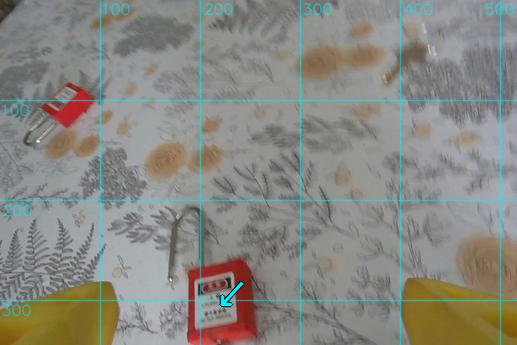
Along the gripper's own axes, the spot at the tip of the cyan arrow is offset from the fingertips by 21 mm left, 86 mm down and 78 mm forward.
